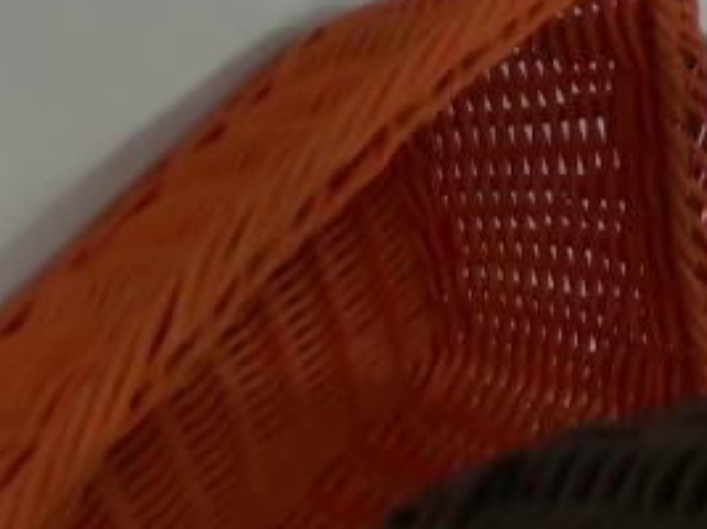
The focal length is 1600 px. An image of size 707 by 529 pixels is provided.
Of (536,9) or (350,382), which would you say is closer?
(536,9)

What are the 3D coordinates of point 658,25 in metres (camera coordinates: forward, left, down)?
(0.405, -0.074, -0.059)

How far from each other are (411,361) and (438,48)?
17.3 cm

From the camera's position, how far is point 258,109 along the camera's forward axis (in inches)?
15.07

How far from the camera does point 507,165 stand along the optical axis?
0.46 metres

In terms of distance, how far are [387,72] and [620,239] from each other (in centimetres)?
14.2

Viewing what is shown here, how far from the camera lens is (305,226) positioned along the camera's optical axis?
31.4 cm

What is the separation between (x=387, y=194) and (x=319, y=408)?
2.54 inches

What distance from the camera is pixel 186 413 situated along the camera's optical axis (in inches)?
16.04

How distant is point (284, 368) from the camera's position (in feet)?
1.45

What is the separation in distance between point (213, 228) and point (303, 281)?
0.440ft

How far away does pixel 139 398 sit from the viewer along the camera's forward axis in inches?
11.18

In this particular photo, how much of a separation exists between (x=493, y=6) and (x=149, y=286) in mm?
104

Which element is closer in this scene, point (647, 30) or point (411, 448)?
point (647, 30)

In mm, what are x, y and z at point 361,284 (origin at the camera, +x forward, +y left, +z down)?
(461, -2, 6)

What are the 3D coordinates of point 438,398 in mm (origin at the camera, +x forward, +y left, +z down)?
(500, -26, 42)

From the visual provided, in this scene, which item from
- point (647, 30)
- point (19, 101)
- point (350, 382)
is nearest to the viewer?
point (19, 101)

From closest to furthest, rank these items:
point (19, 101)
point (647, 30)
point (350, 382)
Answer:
1. point (19, 101)
2. point (647, 30)
3. point (350, 382)

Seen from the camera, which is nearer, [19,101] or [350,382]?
[19,101]

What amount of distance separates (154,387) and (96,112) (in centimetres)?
10.7

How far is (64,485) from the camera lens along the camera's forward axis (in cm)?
27.0

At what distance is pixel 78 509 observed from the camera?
0.38 m

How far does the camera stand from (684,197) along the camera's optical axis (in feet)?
1.42
